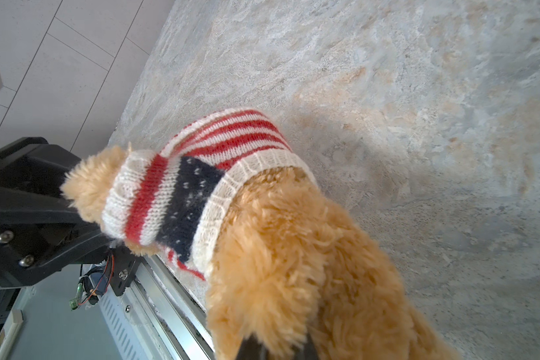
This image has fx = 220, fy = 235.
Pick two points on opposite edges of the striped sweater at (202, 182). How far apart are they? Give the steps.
Actual size: about 10.8 cm
Opposite edges: (136, 243), (271, 121)
Apparent size = sqrt((271 - 136)^2 + (243 - 121)^2) = 182 px
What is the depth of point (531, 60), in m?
0.176
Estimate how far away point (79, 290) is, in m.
0.388
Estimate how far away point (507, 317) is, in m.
0.148
